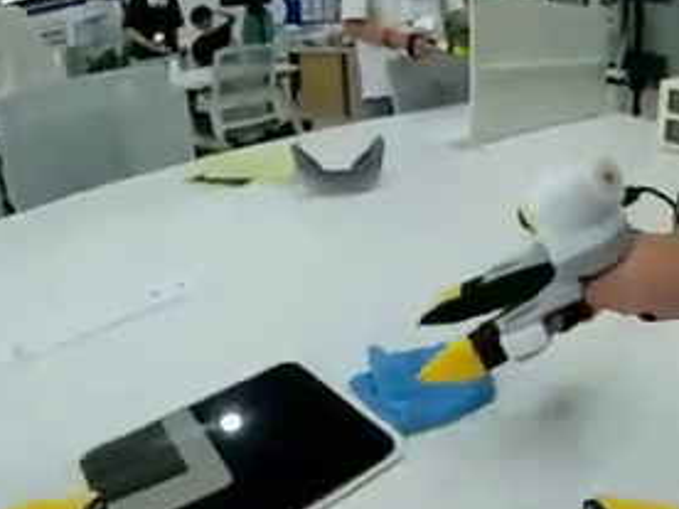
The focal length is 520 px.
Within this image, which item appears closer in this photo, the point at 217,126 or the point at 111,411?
the point at 111,411

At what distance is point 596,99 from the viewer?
5.137ft

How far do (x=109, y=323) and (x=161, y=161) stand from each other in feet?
2.47

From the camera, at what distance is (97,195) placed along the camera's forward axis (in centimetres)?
105.0

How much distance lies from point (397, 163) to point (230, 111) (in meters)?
2.25

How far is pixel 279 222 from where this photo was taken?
0.84 m

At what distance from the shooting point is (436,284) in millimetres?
638

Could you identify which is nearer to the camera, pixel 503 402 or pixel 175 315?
pixel 503 402

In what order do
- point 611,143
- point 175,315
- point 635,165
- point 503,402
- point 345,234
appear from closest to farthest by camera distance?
point 503,402 → point 175,315 → point 345,234 → point 635,165 → point 611,143

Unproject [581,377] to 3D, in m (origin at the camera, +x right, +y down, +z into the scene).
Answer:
(0.237, 0.118, 0.461)

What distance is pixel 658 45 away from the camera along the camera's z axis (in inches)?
184.60

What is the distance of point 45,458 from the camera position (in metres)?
0.39

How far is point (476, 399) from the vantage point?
1.438ft

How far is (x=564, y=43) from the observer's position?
1340mm

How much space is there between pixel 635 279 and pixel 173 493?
37.4 cm

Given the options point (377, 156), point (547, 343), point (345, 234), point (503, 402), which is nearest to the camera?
point (547, 343)

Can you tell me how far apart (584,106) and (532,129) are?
0.34 meters

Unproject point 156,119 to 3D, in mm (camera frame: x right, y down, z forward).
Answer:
(-460, -344, 1230)

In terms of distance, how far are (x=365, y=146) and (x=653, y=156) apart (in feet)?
2.51

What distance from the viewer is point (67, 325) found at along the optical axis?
0.58 meters

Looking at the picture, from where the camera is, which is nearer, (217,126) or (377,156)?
(377,156)

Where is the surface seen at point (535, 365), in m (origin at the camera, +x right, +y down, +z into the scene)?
(0.194, 0.108, 0.484)

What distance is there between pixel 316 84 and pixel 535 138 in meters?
3.74
